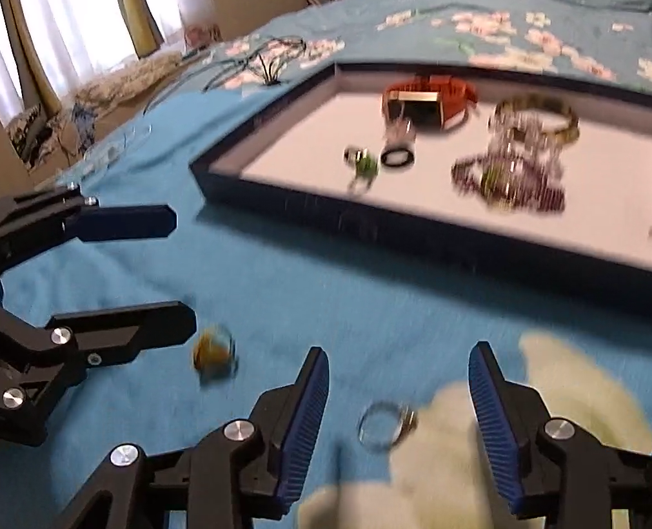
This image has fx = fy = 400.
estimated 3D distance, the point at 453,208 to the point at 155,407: 7.2 inches
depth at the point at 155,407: 6.6 inches
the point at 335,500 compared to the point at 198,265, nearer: The point at 335,500
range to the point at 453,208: 8.1 inches
